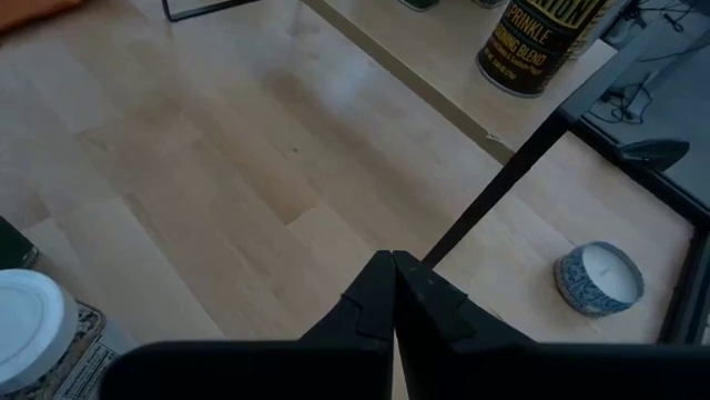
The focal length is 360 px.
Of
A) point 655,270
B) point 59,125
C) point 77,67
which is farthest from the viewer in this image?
point 655,270

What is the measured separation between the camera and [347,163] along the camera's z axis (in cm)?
35.5

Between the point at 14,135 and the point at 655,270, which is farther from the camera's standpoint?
the point at 655,270

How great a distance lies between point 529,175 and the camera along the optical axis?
0.41 meters

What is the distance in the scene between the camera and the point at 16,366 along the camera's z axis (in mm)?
126

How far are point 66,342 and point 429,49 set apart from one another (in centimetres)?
24.1

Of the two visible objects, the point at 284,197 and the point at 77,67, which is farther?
the point at 77,67

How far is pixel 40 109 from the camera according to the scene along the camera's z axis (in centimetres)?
30.7

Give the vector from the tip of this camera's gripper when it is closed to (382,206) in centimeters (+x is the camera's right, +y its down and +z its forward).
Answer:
(1.2, -1.5, 22.7)

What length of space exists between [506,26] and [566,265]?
22.6 cm

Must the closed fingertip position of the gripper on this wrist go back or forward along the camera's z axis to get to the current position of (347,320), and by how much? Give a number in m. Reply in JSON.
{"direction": "back", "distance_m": 0.046}

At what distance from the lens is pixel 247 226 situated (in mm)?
294

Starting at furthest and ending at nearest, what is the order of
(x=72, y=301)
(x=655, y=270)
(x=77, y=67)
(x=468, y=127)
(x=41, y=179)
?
(x=655, y=270), (x=77, y=67), (x=41, y=179), (x=468, y=127), (x=72, y=301)

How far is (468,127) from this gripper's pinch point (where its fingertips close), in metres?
0.13

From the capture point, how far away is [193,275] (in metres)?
0.26

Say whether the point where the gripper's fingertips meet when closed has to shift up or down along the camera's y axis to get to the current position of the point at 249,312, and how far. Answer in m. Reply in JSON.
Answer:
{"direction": "down", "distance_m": 0.061}

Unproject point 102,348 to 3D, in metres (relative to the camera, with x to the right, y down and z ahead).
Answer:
(-0.124, 0.071, 0.172)

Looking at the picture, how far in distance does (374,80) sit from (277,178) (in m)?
0.19

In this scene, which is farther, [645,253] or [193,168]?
[645,253]

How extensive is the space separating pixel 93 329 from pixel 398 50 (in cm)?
21.9

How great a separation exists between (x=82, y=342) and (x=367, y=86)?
36.2 centimetres

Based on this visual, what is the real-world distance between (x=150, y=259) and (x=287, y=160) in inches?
5.59

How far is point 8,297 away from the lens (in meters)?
0.14

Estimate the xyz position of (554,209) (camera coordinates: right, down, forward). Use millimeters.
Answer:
(214, 8, 390)

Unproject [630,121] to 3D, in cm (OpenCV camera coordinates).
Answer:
(37.2, -11.0, 48.5)

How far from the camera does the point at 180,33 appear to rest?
400 millimetres

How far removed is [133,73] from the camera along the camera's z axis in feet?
1.16
